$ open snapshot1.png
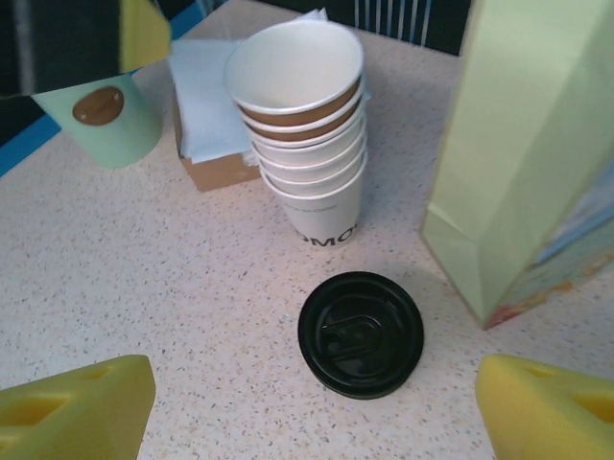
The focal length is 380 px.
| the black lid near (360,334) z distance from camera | 0.28 meters. |
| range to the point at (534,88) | 0.18 meters. |
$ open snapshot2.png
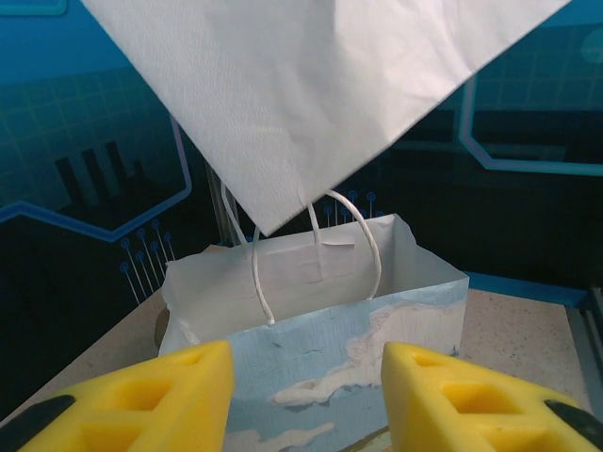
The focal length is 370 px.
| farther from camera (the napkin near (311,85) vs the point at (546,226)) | The point at (546,226). |
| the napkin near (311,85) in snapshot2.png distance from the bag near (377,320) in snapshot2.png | 0.16 meters. |
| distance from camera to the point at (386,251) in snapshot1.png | 0.37 meters. |
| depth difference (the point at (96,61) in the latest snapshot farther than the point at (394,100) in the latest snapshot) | 0.40 meters. |
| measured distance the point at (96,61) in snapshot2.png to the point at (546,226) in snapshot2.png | 0.77 meters. |
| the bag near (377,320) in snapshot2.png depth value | 0.25 meters. |
